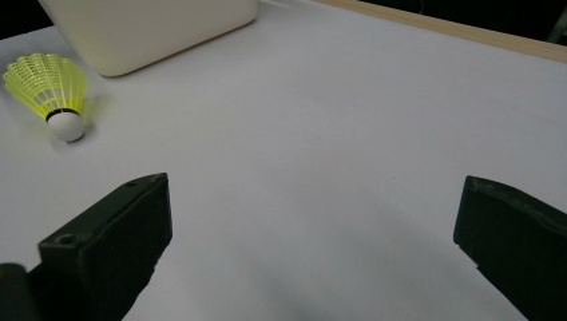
Pixel (363, 288) and the bin located at (150, 26): distance? Answer in cm. No need to be exact. Just the number. Answer: 35
Where in the image do you see a shuttlecock, and how far from the camera (in cm)? Answer: (51, 91), 27 centimeters
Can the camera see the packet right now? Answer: No
